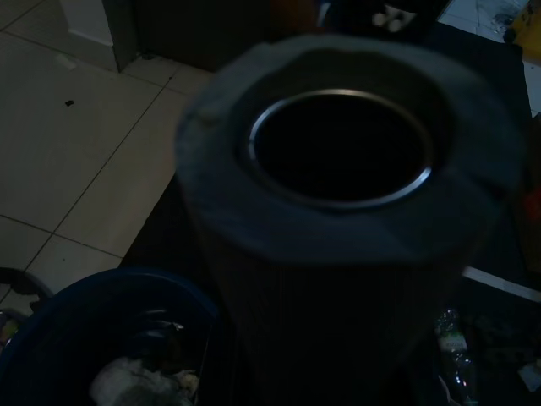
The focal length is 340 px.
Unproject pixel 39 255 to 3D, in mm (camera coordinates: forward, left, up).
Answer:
(774, 523, -117)

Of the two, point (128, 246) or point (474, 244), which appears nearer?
point (474, 244)

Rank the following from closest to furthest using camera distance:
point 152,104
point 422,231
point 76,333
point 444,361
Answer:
point 422,231, point 76,333, point 444,361, point 152,104

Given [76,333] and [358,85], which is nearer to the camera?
[358,85]

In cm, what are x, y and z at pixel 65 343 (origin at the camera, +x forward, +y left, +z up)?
(50.9, 30.5, -20.7)

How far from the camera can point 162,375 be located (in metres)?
0.63

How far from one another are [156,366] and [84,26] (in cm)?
93.8

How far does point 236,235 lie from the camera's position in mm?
38

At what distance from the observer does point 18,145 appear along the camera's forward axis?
2.945ft

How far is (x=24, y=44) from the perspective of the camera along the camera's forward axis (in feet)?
3.53

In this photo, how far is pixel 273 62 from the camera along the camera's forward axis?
0.04 meters

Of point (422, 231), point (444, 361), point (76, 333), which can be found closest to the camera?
point (422, 231)

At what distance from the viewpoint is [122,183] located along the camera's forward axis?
0.89m

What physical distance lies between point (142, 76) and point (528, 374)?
133.8 cm

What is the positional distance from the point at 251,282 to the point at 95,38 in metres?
1.19

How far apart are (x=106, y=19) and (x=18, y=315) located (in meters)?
0.78

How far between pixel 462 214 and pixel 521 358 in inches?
42.09

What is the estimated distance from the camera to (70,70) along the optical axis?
1052 millimetres

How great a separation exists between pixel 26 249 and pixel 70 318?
400 millimetres

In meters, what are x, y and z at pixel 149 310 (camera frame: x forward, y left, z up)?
(0.623, 0.220, -0.194)

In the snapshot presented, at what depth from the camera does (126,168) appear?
0.91 m

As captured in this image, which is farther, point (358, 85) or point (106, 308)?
point (106, 308)

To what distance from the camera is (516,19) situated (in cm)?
158.3
